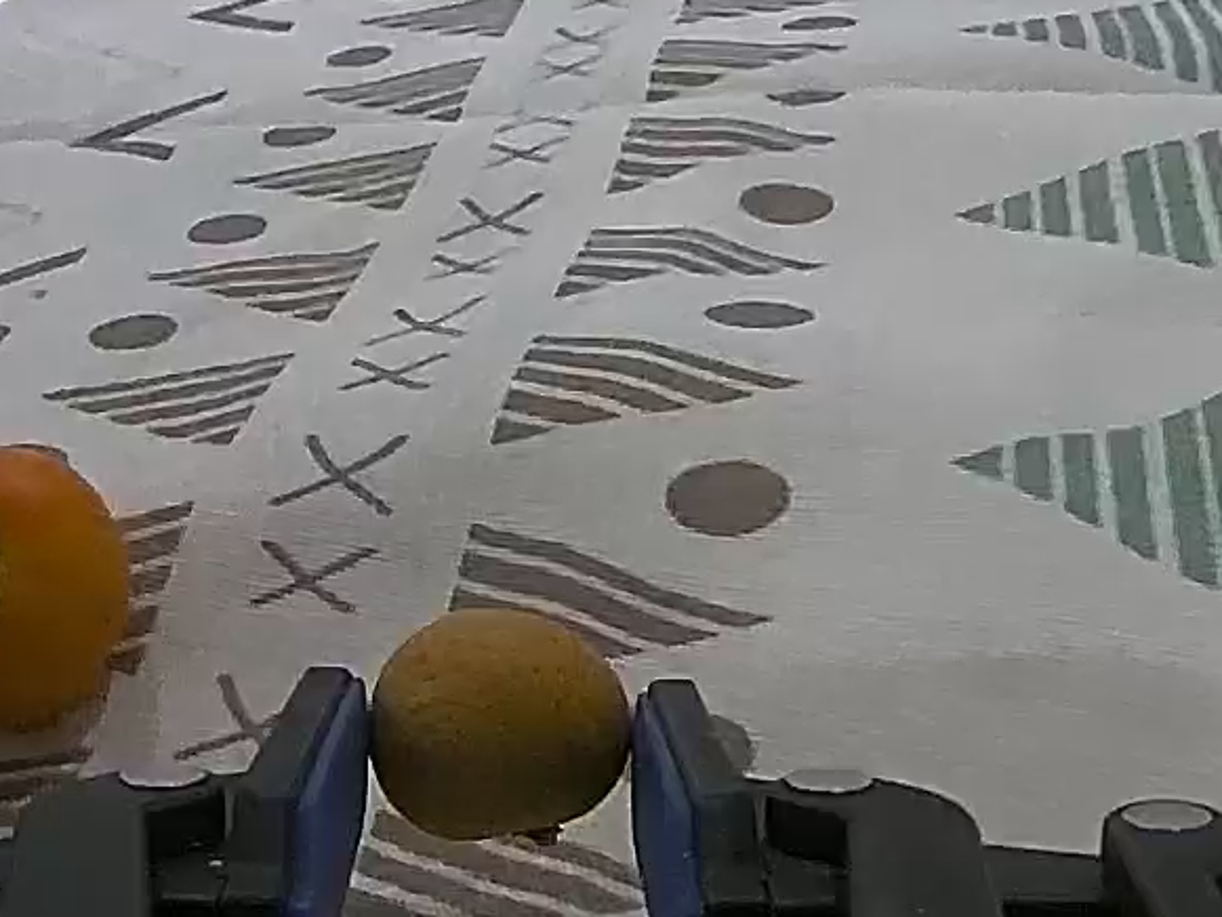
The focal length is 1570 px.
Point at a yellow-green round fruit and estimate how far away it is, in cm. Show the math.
Location: (493, 714)
Endpoints: (499, 610), (499, 833)
Size in the image = 833 − 610 = 223 px
Actual size ≈ 2.0 cm
Depth = focal length × actual size / size in the image = 1570 × 2.0 / 223 = 14.1 cm
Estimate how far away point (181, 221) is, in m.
0.360
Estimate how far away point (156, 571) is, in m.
0.250
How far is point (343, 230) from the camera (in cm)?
34.3
